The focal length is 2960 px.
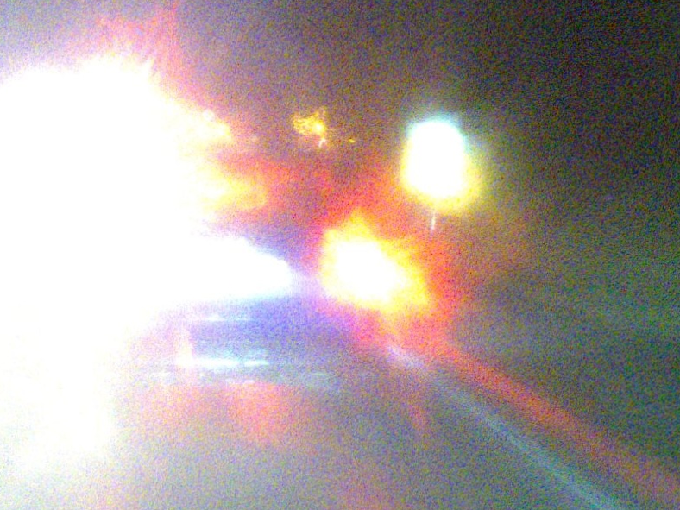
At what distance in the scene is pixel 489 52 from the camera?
63.9m

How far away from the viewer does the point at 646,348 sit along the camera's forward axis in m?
29.0

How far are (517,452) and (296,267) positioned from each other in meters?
1.63

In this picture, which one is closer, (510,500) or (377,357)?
(510,500)

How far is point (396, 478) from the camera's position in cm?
1664

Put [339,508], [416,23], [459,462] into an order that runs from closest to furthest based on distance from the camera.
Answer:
[339,508], [459,462], [416,23]

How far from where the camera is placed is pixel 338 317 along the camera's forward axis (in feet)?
55.1

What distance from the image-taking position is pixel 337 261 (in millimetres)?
16791

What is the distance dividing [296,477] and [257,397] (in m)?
0.52

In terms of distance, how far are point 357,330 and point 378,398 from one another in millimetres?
402

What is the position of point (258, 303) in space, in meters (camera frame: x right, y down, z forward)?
(-0.46, 0.27, 16.71)

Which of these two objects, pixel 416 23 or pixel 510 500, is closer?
pixel 510 500

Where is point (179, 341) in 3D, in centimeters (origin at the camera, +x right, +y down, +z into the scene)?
(-91, 49, 1672)

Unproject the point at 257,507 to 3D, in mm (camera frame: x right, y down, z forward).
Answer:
(-389, 1188, 13976)

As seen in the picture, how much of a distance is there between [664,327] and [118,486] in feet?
44.0

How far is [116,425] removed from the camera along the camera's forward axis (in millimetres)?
16893

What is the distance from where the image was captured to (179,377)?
16803mm

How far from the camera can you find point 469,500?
14558 mm

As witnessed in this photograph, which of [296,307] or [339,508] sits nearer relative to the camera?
[339,508]

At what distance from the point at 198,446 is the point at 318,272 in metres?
1.21

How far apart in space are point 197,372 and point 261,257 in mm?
750

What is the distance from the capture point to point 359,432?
16.8m

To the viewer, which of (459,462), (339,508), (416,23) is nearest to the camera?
(339,508)
